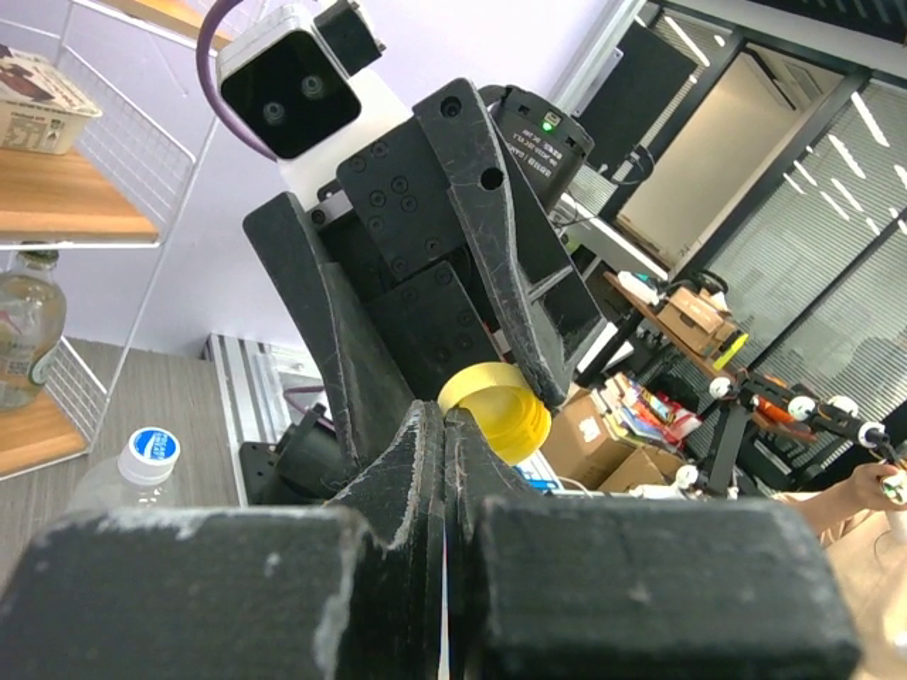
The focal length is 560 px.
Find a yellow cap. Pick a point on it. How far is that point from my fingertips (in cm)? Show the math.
Where the fingertips would meet: at (442, 411), depth ≈ 14.9 cm
Yellow cap: at (492, 390), depth ≈ 15.0 cm
Ahead = object depth - fingertip depth = 15.0 - 14.9 = 0.1 cm
Right of the fingertips ≈ 1.3 cm
Down from the fingertips ≈ -0.6 cm
Total distance = sqrt(ahead^2 + right^2 + down^2) = sqrt(0.1^2 + 1.3^2 + (-0.6)^2) = 1.4 cm
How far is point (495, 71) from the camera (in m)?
0.716
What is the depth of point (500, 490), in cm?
8.5
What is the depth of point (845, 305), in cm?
354.3
